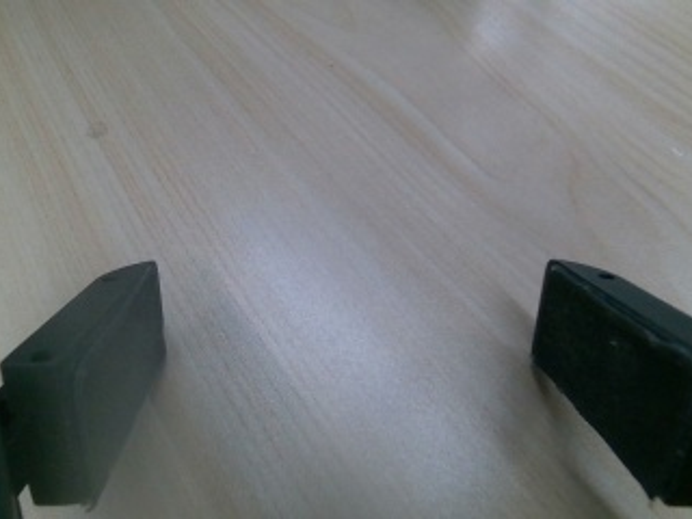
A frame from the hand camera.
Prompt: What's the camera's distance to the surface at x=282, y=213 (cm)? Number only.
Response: 12

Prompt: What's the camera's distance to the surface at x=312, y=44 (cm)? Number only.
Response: 15

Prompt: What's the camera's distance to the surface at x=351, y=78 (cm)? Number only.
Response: 15

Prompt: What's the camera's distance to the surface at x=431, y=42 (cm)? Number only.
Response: 16

